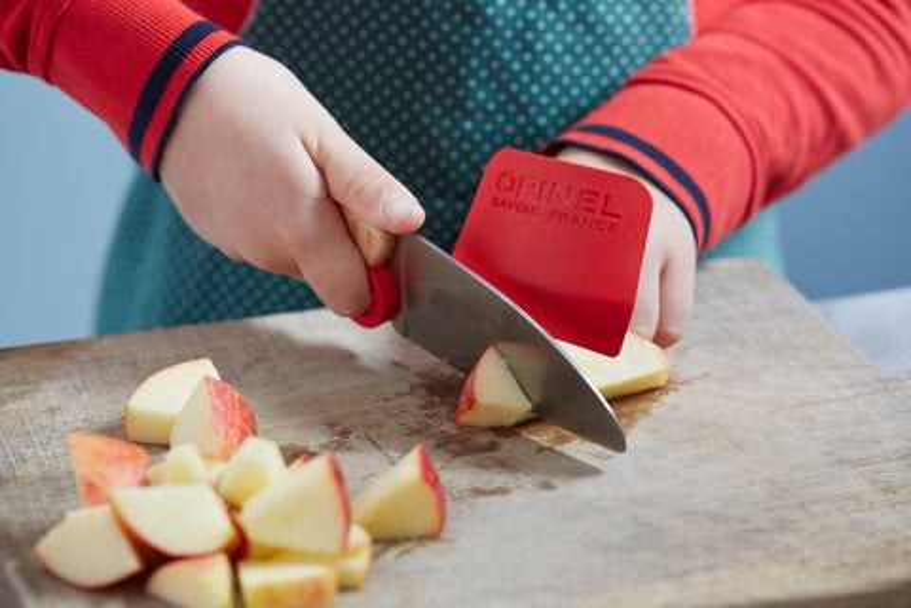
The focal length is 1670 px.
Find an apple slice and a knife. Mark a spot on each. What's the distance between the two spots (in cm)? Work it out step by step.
Apple slice: pixel (175, 519), depth ≈ 47.6 cm
Knife: pixel (475, 327), depth ≈ 56.7 cm
Difference in the image plane ≈ 10.2 cm
Depth difference = 56.7 − 47.6 = 9.1 cm
Total distance = √(difference in the image plane² + depth difference²) = √(10.2² + 9.1²) = 13.7 cm
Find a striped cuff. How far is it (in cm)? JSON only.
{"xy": [646, 166], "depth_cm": 60.8}
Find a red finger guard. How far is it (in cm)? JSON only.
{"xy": [560, 244], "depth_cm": 55.2}
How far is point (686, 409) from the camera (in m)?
0.572
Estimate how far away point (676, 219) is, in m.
0.604
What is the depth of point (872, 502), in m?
0.525
